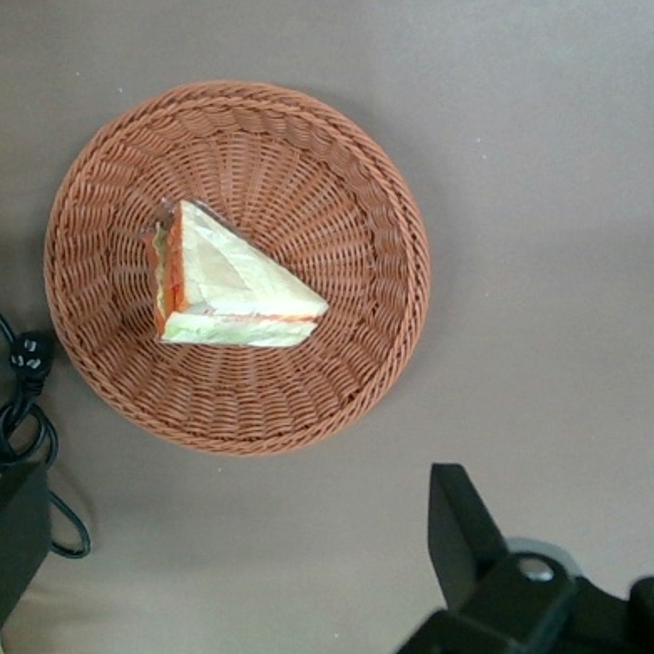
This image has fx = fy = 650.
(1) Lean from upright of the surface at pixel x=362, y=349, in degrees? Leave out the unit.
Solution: 35
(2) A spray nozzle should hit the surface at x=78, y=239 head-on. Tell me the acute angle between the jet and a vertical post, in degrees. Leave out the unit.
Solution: 63
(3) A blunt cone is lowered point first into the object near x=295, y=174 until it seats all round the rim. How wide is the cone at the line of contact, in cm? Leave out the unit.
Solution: 27.2
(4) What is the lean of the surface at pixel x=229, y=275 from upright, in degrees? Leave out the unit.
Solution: 15
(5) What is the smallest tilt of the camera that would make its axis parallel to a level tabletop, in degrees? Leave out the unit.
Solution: 70
